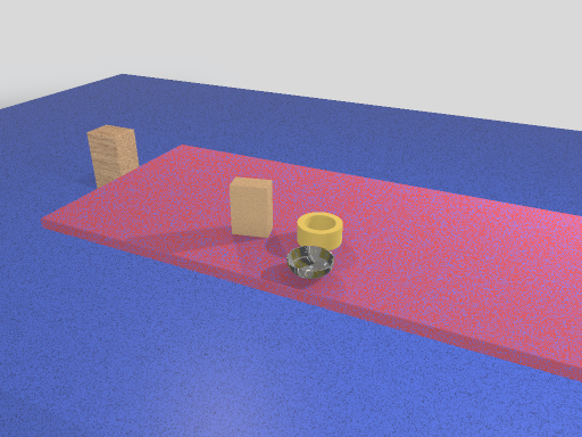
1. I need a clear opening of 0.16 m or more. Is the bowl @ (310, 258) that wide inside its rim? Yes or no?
No.
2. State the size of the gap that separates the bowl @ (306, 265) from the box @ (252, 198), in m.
0.12 m.
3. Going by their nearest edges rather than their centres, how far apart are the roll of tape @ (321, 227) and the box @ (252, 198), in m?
0.07 m.
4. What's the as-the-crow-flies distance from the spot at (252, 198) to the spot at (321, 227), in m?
0.19 m.
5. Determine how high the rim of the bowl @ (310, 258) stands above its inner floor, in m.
0.03 m.
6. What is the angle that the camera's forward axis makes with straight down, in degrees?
62°.
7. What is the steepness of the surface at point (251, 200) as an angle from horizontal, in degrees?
90°.
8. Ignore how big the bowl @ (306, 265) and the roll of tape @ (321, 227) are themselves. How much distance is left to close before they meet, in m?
0.03 m.
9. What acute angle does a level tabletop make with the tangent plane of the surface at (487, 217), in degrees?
0°.
